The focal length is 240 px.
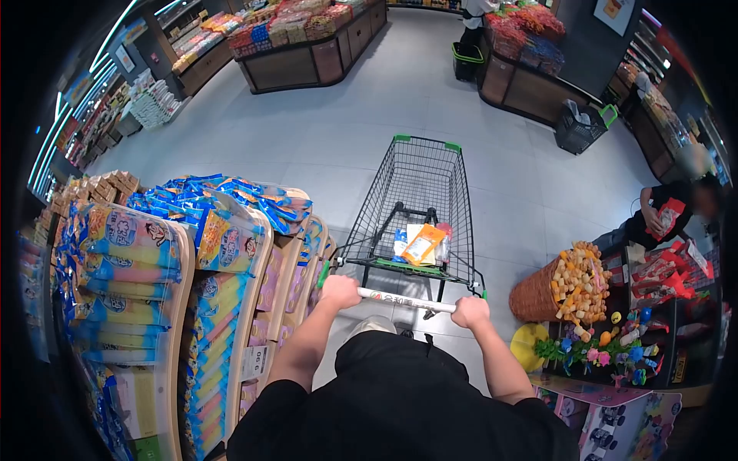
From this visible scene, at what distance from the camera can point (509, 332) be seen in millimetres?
1486

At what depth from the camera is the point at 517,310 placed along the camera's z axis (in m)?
1.46

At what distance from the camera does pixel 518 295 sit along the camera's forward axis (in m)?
1.46

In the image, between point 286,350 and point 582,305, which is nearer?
point 286,350

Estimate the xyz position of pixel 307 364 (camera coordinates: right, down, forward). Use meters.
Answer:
(-0.150, 0.242, 0.421)

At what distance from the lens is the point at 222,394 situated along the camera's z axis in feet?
1.74

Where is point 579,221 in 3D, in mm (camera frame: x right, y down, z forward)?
(1982, -247, 1712)

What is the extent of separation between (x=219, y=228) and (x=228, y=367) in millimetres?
455

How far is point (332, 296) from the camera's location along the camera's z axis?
63.7 centimetres

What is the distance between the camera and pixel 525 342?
1.37 m

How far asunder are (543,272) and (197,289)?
5.211ft

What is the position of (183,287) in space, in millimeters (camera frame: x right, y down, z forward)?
(-444, 94, 385)

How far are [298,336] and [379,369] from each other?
0.630ft

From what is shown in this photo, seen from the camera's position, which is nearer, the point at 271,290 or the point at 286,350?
the point at 286,350

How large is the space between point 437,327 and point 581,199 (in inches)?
80.95

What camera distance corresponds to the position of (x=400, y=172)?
4.190ft

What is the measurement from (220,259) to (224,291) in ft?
0.41

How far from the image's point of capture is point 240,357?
622 mm

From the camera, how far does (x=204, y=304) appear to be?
0.53 metres

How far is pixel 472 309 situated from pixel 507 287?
4.018 ft
